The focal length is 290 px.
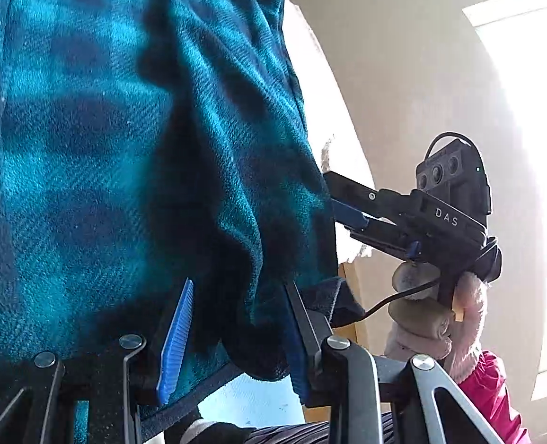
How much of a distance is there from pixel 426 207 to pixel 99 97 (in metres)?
0.228

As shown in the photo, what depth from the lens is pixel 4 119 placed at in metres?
0.084

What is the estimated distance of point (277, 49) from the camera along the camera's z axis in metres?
0.286

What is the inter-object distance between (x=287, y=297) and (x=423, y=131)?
111.3cm

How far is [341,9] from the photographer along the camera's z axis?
1.070 m

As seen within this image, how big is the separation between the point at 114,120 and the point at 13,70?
2.67 inches

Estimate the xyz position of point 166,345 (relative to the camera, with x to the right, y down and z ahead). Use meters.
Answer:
(-0.032, 0.039, 0.080)

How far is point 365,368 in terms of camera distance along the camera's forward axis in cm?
7.0

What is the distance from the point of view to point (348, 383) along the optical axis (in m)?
0.065

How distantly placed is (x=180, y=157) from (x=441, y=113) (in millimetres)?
1113

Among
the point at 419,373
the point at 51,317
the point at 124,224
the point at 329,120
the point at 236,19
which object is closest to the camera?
the point at 419,373

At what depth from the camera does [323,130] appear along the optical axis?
43.9 cm

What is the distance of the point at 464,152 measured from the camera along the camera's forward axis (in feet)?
0.732

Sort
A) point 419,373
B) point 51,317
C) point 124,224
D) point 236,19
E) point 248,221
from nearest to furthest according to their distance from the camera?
point 419,373, point 51,317, point 124,224, point 248,221, point 236,19

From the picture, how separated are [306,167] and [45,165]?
168mm

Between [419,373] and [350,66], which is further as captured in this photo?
[350,66]

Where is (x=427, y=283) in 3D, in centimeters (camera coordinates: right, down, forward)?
(13.6, 5.3, 22.5)

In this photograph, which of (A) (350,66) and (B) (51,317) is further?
(A) (350,66)

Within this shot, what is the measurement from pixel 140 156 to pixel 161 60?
0.078 metres

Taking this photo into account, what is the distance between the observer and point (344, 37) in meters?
1.093

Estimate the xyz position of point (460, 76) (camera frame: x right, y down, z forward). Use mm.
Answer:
(755, -548, 861)

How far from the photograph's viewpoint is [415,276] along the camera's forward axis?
23.1 cm

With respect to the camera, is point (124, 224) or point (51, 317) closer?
point (51, 317)
